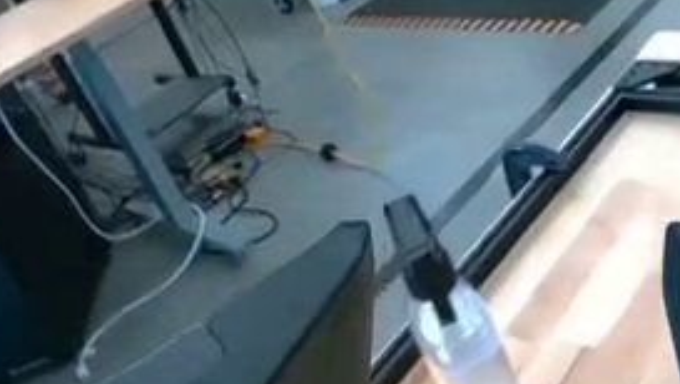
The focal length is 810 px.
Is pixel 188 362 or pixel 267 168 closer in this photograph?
pixel 188 362

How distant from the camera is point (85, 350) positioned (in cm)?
256.5

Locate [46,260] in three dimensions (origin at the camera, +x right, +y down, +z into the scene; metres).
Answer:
(-0.859, 0.195, 2.554)

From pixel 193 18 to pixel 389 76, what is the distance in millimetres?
1175

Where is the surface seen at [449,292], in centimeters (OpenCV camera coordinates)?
(6.7, 6.0, 48.8)

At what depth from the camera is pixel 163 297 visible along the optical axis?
2648 mm

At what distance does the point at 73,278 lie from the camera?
269.1 cm

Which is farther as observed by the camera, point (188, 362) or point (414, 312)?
point (414, 312)

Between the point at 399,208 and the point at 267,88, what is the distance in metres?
3.332

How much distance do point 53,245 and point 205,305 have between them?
20.54 inches

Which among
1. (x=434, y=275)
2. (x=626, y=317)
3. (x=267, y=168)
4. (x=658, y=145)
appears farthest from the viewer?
(x=267, y=168)

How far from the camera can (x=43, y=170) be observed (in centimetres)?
269.6

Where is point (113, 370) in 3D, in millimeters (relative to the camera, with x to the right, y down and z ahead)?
(-625, 494, 2428)

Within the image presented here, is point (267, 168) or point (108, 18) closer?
point (108, 18)

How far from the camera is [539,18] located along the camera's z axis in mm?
3321

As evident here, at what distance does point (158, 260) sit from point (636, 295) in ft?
7.675

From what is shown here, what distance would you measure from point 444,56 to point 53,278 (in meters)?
1.725

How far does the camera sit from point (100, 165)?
135.25 inches

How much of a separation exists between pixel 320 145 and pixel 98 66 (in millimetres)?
913

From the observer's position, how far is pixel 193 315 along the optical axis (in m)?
2.507

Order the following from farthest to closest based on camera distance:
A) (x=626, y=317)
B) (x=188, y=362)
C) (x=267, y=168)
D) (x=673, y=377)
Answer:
(x=267, y=168) > (x=626, y=317) > (x=673, y=377) > (x=188, y=362)

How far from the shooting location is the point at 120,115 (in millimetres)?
2617

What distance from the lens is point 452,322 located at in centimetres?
49.5
